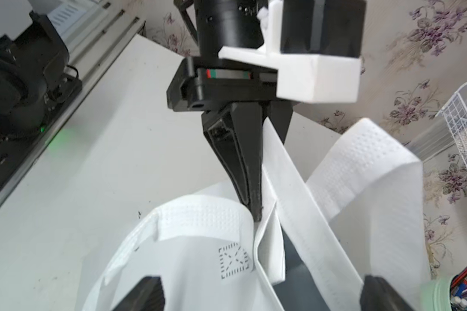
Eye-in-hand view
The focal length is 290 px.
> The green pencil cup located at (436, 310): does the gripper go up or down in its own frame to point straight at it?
Shift down.
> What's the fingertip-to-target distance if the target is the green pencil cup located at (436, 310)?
My estimate: 36.9 centimeters.
